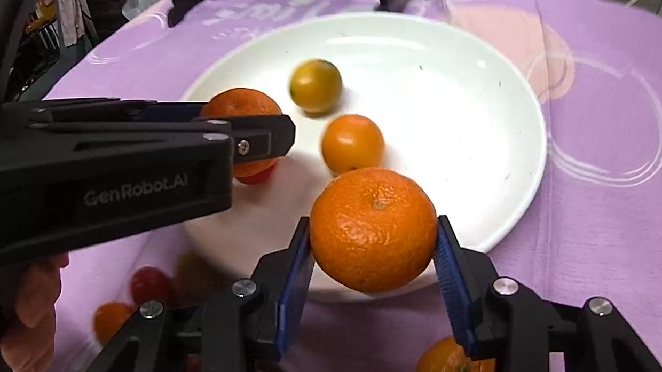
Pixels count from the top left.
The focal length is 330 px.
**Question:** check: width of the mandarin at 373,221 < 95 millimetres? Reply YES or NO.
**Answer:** YES

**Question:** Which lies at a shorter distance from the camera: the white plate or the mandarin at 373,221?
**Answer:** the mandarin

